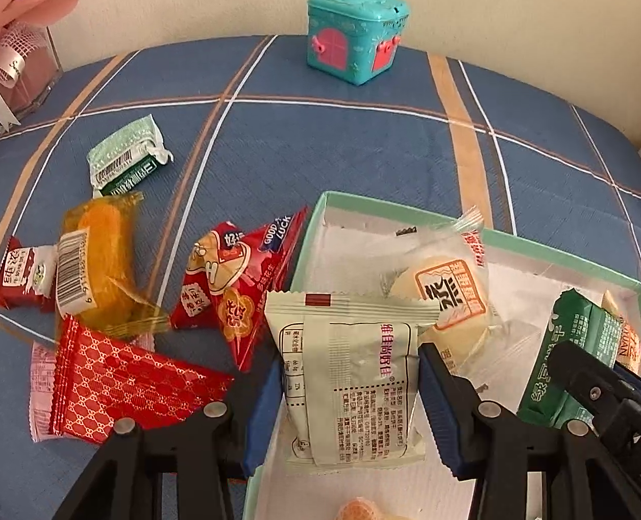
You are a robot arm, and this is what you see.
Measured from the camera, the blue plaid cloth at 329,139 is 22.7 centimetres away.
From where the picture was taken, the teal toy box at 355,40 is about 22.6 centimetres away.
Pixel 202,370 appears at a camera distance of 14.1 centimetres.
The range from the camera to the pale green snack packet at 350,374 is 10.6 centimetres.
